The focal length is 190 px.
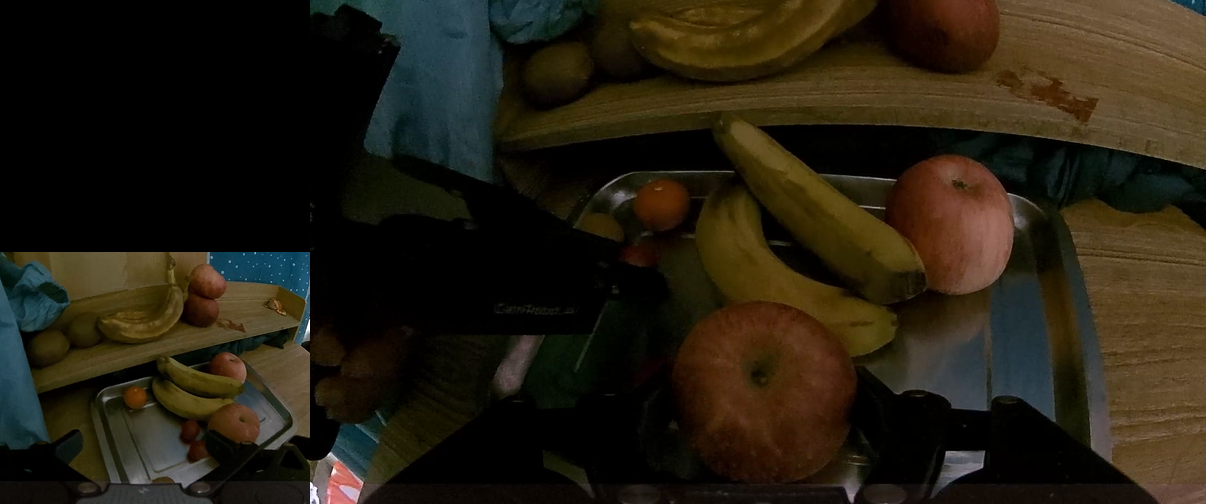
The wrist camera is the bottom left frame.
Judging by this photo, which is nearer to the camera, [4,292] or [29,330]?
[4,292]

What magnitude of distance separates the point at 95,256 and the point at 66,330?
131mm

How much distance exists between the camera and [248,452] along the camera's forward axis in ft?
0.258

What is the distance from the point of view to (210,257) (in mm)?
336

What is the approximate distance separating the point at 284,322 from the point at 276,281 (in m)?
0.153

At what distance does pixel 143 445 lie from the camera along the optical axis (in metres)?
0.236

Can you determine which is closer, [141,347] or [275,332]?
[141,347]

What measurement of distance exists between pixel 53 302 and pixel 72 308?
5.4 centimetres

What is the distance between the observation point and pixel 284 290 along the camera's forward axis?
0.432m

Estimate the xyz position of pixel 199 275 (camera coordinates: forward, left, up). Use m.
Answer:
(0.277, -0.074, 0.168)

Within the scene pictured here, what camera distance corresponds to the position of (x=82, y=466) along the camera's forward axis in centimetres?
20.8

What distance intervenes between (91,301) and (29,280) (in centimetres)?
11.6

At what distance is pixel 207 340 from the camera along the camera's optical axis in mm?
311

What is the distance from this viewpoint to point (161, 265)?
12.13 inches

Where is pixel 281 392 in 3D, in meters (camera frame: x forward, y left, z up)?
(0.313, -0.245, -0.026)

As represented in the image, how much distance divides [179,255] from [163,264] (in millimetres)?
36

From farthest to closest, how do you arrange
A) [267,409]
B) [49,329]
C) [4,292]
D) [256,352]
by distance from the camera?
[256,352] > [267,409] > [49,329] > [4,292]

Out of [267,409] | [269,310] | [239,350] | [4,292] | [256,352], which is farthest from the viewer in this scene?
[269,310]

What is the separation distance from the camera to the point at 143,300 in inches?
12.41

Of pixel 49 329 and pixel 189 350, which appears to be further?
pixel 189 350

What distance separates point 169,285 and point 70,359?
0.192 meters

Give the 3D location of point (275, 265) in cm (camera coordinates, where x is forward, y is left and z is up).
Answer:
(39.6, -34.6, 32.1)

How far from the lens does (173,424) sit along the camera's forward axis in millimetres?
261
